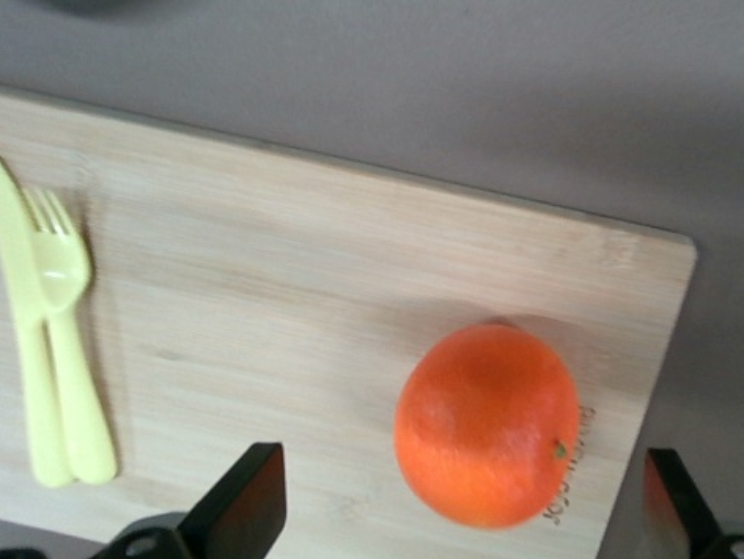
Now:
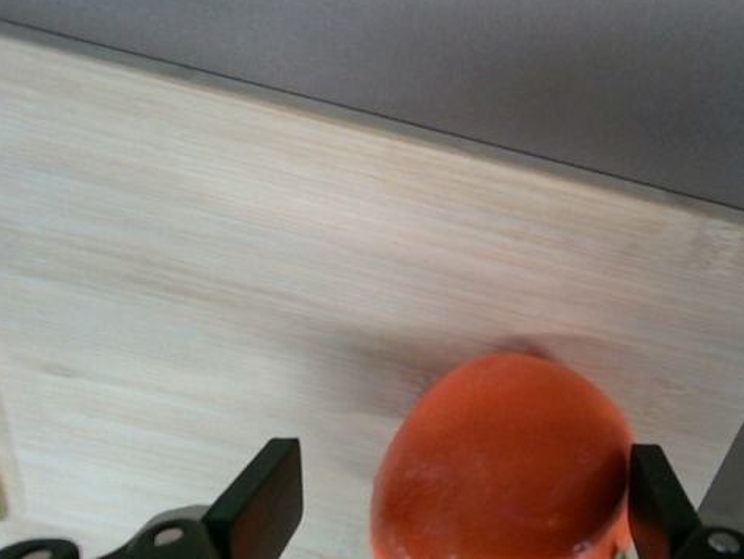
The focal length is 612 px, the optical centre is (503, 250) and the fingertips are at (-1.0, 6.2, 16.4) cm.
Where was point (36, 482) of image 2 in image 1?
[145, 444]
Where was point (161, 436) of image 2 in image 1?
[237, 405]
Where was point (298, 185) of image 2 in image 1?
[338, 216]
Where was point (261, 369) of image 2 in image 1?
[311, 349]
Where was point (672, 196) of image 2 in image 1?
[588, 215]
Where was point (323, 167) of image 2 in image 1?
[354, 204]
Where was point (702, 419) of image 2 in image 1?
[626, 378]
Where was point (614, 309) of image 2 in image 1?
[555, 296]
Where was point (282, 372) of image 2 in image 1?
[325, 351]
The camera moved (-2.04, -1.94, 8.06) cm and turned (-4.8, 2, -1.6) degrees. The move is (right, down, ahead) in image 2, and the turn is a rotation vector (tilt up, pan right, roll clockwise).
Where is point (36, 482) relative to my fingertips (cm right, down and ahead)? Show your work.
Same point in image 1: (145, 444)
Lens distortion: small
Corrected for the turn = (145, 444) rotated by (4.8, -2, 1.6) degrees = (119, 382)
Disparity in y = 382 - 482 = -100 px
Pixels from centre = 382 - 250 = 132 px
Depth = (focal length * move down - pixels from centre * move ahead) / disparity = (612 * (-1.94) - 132 * 8.06) / (-100) = (-1187.28 - 1063.92) / (-100) = -2251.2 / (-100) = 22.5 cm
Right of the camera ~ -17.4 cm
Down from the camera ~ 8.6 cm
From the fingertips = (right, down, depth) - fingertips = (-17.4, 8.6, 22.5) - (-1.0, 6.2, 16.4) = (-16.4, 2.4, 6.1) cm
Between the fingers? no
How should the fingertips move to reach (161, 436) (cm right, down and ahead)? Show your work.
Same point in image 1: (237, 405)
Lens distortion: small
Corrected for the turn = (237, 405) rotated by (4.8, -2, 1.6) degrees = (212, 346)
Disparity in y = 346 - 436 = -90 px
Pixels from centre = 346 - 250 = 96 px
Depth = (focal length * move down - pixels from centre * move ahead) / disparity = (612 * (-1.94) - 96 * 8.06) / (-90) = (-1187.28 - 773.76) / (-90) = -1961.04 / (-90) = 21.8 cm
Right of the camera = (x - centre x) * depth / focal length = (161 - 503) * 21.8 / 612 = -12.2 cm
Down from the camera = (y - centre y) * depth / focal length = (436 - 250) * 21.8 / 612 = 6.6 cm
From the fingertips = (right, down, depth) - fingertips = (-12.2, 6.6, 21.8) - (-1.0, 6.2, 16.4) = (-11.2, 0.4, 5.4) cm
Between the fingers? no
